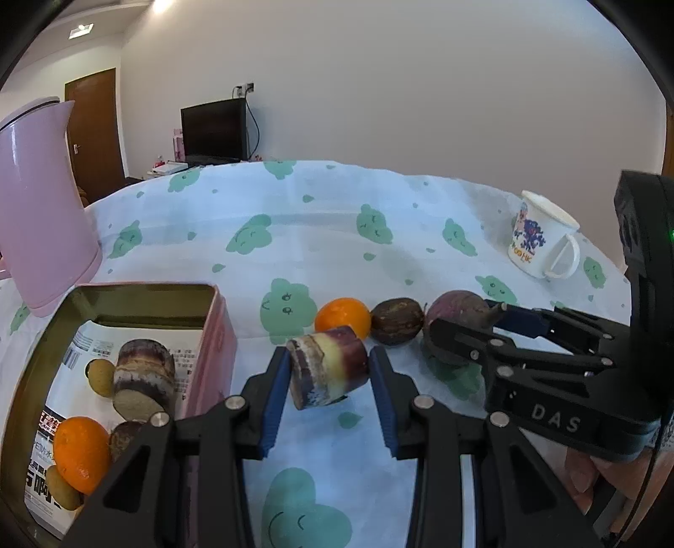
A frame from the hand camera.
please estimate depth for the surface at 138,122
approx. 79.3 inches
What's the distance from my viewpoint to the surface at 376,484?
approx. 4.1 inches
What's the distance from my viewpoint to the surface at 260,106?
approx. 52.1 inches
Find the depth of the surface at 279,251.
approx. 10.1 inches
